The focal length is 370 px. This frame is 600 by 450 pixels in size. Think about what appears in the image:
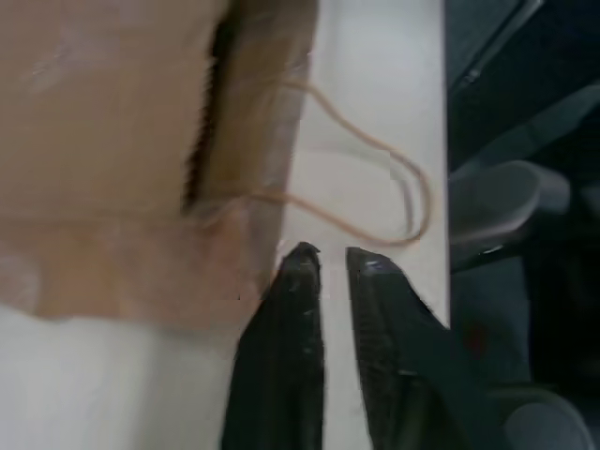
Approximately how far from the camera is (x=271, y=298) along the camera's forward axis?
0.074m

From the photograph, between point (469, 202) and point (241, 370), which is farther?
point (469, 202)

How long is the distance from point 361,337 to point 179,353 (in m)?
0.120

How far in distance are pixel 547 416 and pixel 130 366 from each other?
305 millimetres

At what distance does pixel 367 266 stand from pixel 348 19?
0.264 m

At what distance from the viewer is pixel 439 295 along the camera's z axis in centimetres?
19.5

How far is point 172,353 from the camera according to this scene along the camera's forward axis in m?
0.170

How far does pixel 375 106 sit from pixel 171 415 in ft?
0.699

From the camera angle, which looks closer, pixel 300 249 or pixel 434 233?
pixel 300 249

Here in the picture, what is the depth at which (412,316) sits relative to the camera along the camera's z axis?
67 millimetres

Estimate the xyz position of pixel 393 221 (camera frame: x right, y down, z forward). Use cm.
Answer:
(5.3, -0.3, 21.2)

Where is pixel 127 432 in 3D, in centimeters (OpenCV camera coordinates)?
(-7.5, 9.0, 16.0)

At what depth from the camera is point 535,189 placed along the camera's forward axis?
393mm

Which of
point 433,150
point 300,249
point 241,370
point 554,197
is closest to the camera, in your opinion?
point 241,370

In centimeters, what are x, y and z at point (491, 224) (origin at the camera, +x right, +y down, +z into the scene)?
(22.3, -0.2, 42.9)

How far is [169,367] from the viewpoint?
0.169 metres

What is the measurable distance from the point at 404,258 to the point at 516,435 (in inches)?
8.11

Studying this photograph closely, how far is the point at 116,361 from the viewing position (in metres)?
0.168

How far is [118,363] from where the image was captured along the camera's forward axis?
168 mm

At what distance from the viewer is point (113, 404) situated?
0.535 ft

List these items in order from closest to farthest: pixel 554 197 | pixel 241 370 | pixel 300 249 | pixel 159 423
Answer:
pixel 241 370, pixel 300 249, pixel 159 423, pixel 554 197

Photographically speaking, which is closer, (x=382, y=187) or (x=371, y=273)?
(x=371, y=273)
